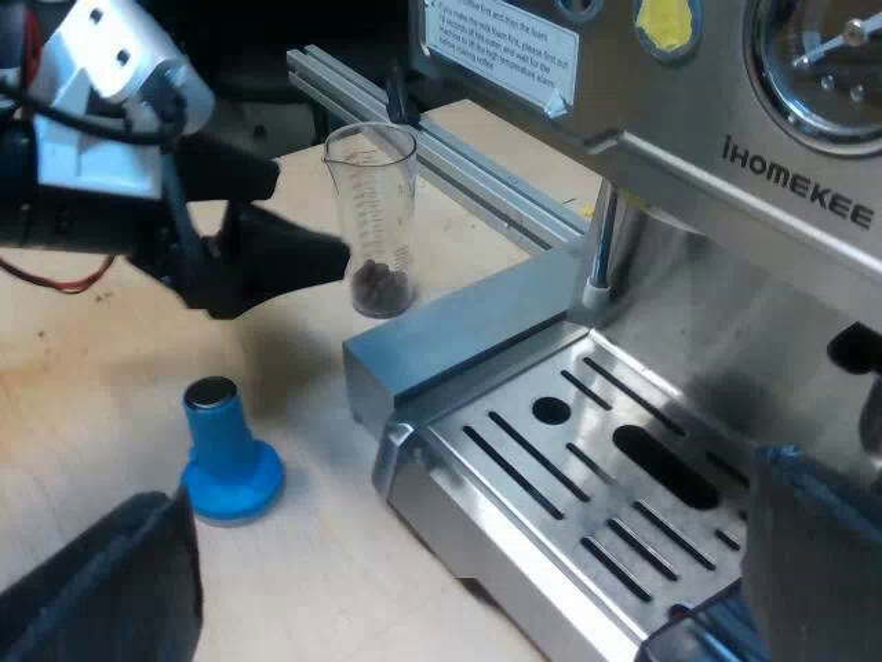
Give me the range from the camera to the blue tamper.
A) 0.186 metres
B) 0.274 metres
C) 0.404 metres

C

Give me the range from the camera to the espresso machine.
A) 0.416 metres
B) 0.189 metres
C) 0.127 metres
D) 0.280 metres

B

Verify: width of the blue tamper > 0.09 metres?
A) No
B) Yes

A

